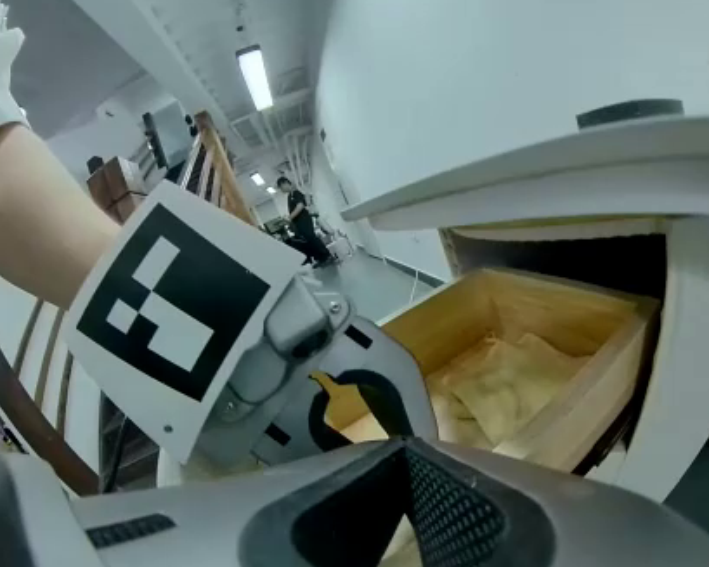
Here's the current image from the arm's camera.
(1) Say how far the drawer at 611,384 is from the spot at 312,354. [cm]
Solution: 18.8 cm.
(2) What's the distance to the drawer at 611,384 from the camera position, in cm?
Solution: 11.2 cm.
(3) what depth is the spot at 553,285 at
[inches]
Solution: 8.5 in.
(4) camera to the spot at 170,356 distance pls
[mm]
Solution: 94 mm.
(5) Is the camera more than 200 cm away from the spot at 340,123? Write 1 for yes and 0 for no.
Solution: 1
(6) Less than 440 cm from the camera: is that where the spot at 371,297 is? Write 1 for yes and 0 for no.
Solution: 1
